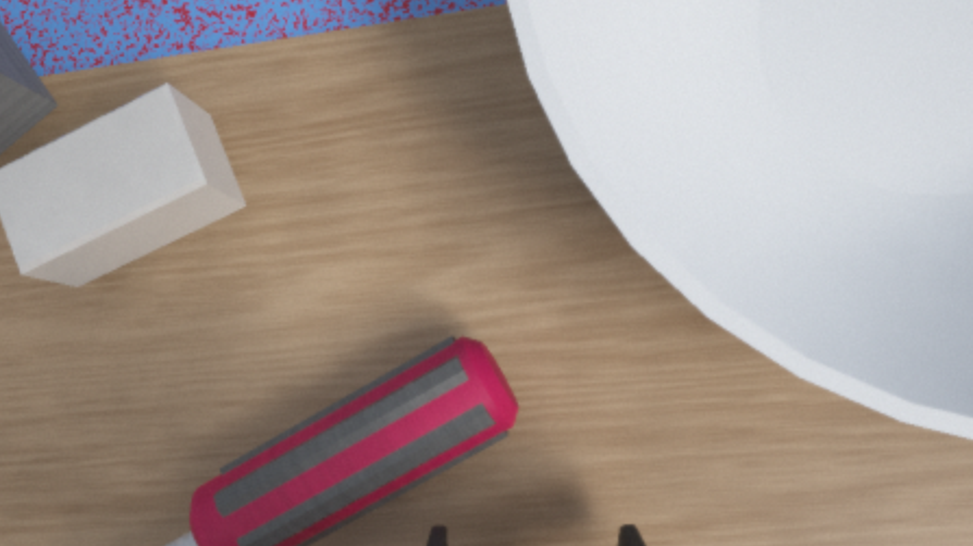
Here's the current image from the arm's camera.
Q1. how far do the fingers have to go forward to get to the bowl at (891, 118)
(a) 5cm
(b) 8cm
A1. (a) 5cm

Q2. Check whether the end effector's approach axis comes within 1.9cm of the screwdriver.
(a) Yes
(b) No
A2. (b) No

Q3. To reach the block at (114, 190), how far do I go left or right, up or down, forward or back?
(a) left by 9cm; up by 6cm; forward by 5cm
(b) right by 9cm; up by 6cm; forward by 5cm
(c) right by 9cm; down by 6cm; forward by 5cm
(d) left by 9cm; down by 6cm; forward by 5cm
A3. (a) left by 9cm; up by 6cm; forward by 5cm

Q4. depth of the screwdriver
(a) 7cm
(b) 15cm
(c) 4cm
(d) 30cm
A4. (b) 15cm

Q5. Where's the bowl relative to the claw, left or right?
(a) right
(b) left
A5. (a) right

